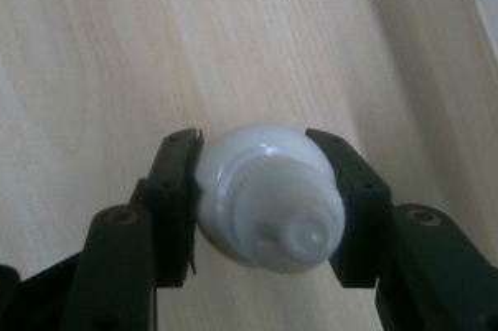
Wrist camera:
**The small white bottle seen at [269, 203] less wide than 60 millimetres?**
yes

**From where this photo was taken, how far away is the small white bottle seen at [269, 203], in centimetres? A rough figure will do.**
7 centimetres

